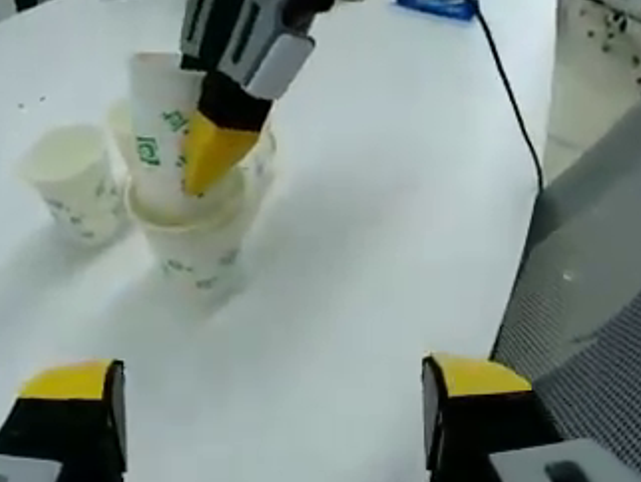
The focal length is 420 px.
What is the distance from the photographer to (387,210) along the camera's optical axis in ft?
1.196

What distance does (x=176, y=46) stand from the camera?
22.77 inches

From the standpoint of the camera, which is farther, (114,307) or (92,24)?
(92,24)

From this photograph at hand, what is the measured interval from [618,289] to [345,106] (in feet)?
1.159

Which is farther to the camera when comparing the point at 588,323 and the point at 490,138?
the point at 490,138

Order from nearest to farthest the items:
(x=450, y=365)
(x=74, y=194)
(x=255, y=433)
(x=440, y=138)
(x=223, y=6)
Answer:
(x=450, y=365)
(x=223, y=6)
(x=255, y=433)
(x=74, y=194)
(x=440, y=138)

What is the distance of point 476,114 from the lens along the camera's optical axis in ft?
1.573

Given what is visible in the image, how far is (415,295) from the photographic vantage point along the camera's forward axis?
0.308 meters

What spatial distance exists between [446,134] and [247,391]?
34.1cm

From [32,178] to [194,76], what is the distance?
17.0cm

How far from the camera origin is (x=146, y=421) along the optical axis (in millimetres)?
231

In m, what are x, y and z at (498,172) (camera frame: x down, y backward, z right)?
(-0.065, -0.408, 0.187)

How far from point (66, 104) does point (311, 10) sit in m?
0.456

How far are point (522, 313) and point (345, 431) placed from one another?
0.175m

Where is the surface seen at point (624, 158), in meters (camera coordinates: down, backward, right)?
(-0.058, -0.299, 0.274)

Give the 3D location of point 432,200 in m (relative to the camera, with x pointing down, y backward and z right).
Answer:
(-0.035, -0.377, 0.104)

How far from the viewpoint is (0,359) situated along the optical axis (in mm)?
236

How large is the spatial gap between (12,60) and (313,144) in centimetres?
60.2

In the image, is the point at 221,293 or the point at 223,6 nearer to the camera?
the point at 223,6

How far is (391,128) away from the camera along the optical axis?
17.63 inches

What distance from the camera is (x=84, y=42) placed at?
600mm

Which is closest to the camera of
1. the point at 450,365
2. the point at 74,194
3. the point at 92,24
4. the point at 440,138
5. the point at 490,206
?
the point at 450,365

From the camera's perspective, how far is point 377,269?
32.2cm
